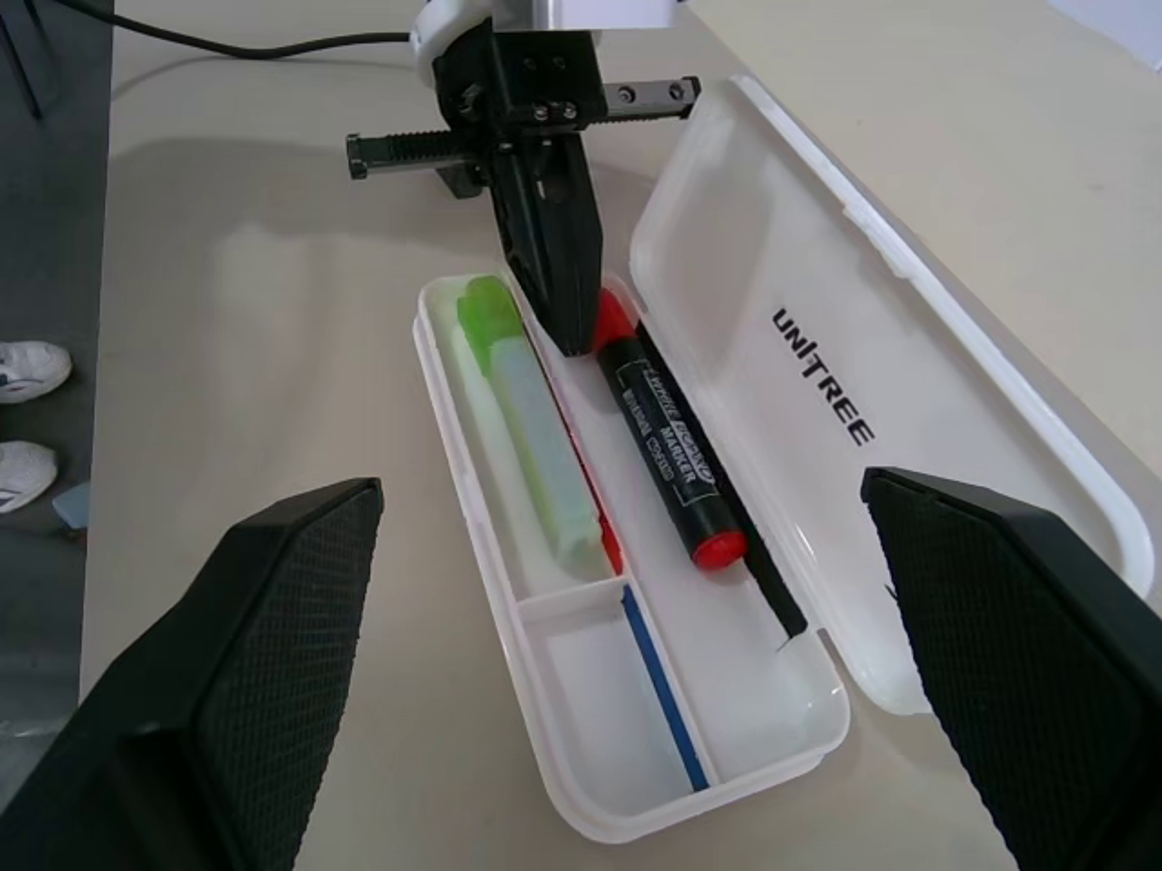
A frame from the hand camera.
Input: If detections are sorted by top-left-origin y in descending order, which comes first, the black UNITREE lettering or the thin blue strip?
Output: The thin blue strip.
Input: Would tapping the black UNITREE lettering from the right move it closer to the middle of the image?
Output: Yes.
